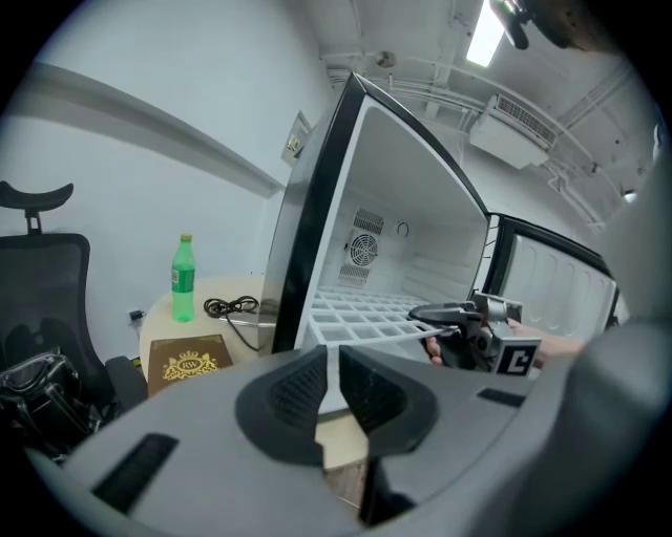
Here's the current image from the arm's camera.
What's the camera's distance to the surface at (465, 256) (centimeters)? It's 31.6 centimetres away.
What's the camera's distance to the surface at (355, 396) (centimeters)? It's 8.1 centimetres away.
What's the camera's distance to the surface at (218, 341) (centimeters)? It's 27.7 centimetres away.
What's the camera's distance to the surface at (379, 233) (centimeters)? It's 41.0 centimetres away.
What's the camera's distance to the surface at (468, 173) (centimeters)? It's 149.3 centimetres away.
